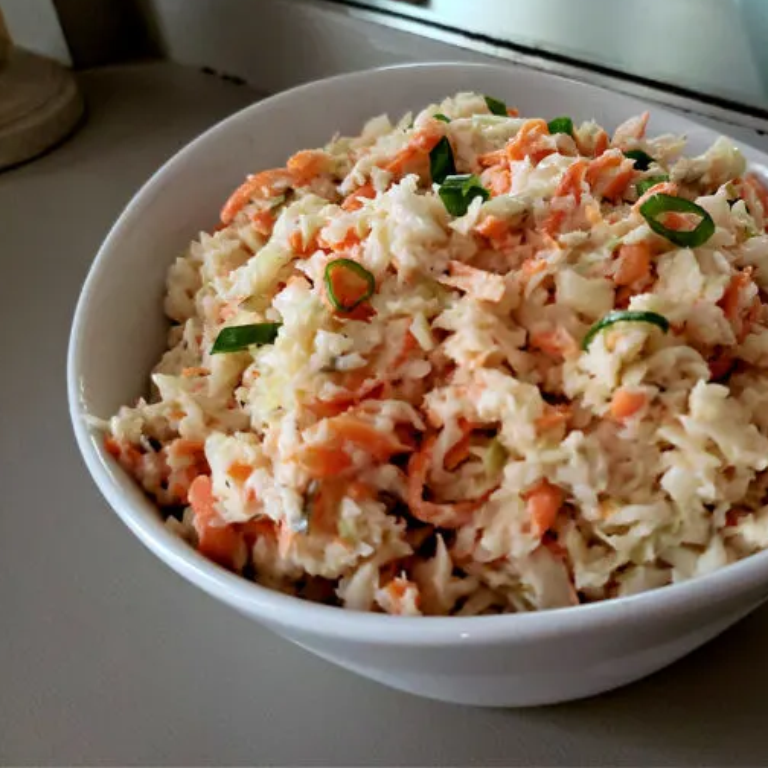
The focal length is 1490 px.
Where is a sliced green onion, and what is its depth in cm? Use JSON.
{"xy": [625, 317], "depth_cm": 36.8}
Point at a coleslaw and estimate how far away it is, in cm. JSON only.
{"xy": [508, 368], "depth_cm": 37.5}
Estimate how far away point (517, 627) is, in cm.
33.4
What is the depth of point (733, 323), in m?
0.386
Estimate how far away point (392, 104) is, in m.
0.529
